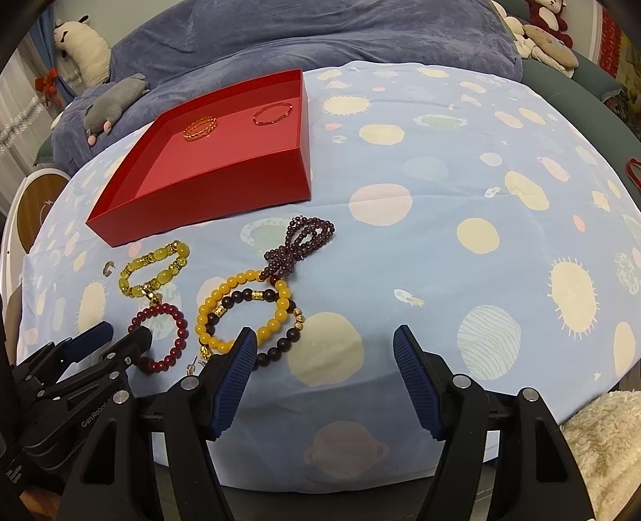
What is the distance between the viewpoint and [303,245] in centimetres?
17.6

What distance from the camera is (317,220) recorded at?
185mm

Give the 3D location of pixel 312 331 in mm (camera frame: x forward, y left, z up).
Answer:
(147, 5, -42)

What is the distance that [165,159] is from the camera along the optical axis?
0.989 ft

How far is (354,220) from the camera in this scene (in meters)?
0.185

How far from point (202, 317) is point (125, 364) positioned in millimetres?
66

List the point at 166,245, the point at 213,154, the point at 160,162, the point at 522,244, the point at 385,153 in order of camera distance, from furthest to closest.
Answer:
the point at 160,162, the point at 213,154, the point at 385,153, the point at 166,245, the point at 522,244

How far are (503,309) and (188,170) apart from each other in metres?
0.339

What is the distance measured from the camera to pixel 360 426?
0.114 m

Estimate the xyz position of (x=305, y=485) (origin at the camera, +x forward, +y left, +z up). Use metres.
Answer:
(0.099, 0.009, -0.123)

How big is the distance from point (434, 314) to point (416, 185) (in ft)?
0.358

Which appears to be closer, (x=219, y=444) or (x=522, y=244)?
(x=219, y=444)

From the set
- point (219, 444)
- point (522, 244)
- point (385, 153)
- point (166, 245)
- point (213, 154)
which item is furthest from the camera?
point (213, 154)

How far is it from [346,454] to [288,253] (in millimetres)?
131

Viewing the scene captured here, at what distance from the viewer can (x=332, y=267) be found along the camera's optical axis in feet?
0.551

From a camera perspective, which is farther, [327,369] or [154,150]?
[154,150]

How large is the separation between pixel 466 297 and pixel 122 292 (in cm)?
28.2

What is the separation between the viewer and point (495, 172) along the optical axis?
19.3 centimetres

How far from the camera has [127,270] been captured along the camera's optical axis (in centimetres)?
19.7

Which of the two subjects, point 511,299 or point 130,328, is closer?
point 511,299

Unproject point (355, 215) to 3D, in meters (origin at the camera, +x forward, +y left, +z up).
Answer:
(0.188, -0.026, 0.034)

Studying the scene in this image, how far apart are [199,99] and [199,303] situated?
327mm

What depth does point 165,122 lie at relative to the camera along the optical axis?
32.0cm
